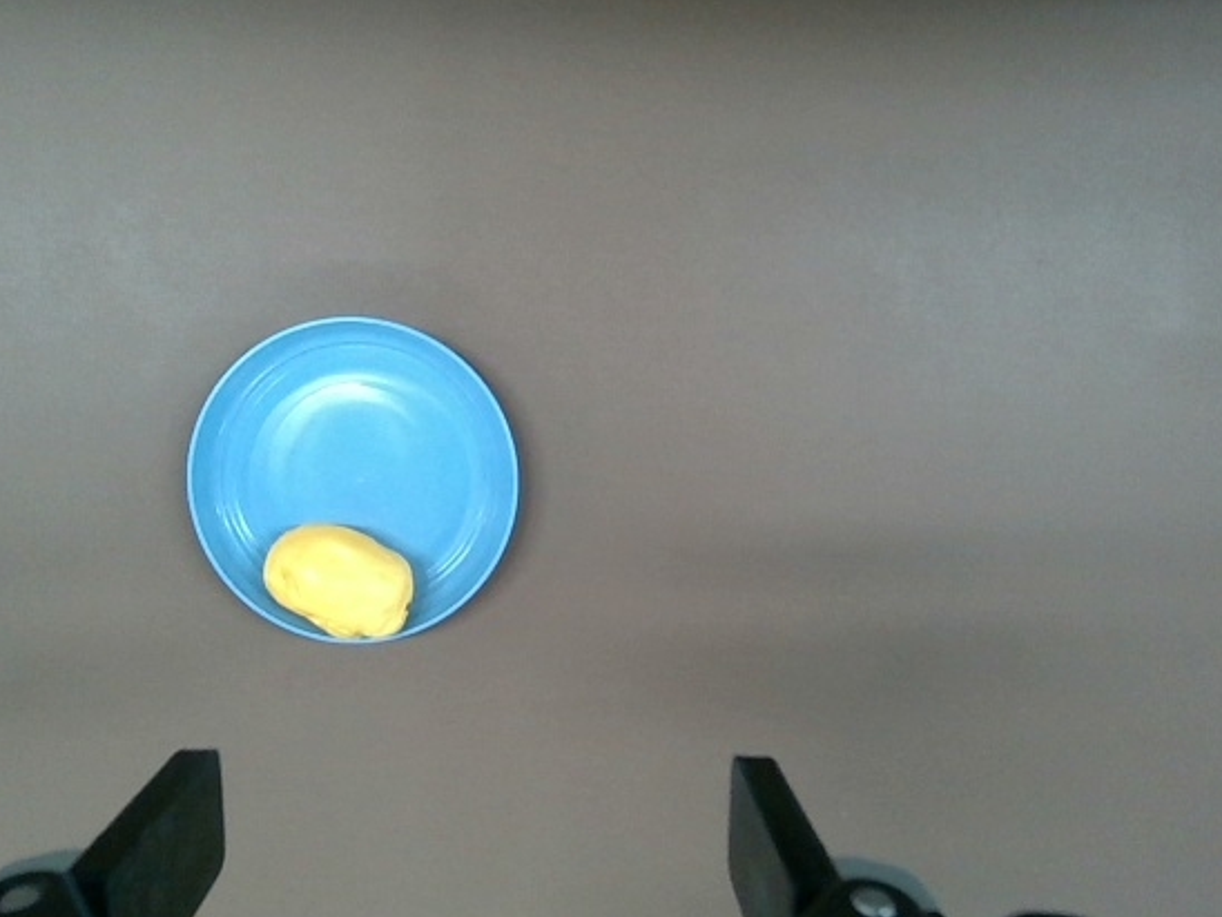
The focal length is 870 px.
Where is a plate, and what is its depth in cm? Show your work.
Location: (353, 422)
Endpoints: (188, 480), (518, 480)
Apparent size = 518 - 188 = 330 px
True size ~ 20.0 cm
Distance = focal length * true size / apparent size = 870 * 20.0 / 330 = 52.7 cm
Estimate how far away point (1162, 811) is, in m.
0.583
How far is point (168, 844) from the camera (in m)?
0.128
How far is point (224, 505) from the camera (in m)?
0.534
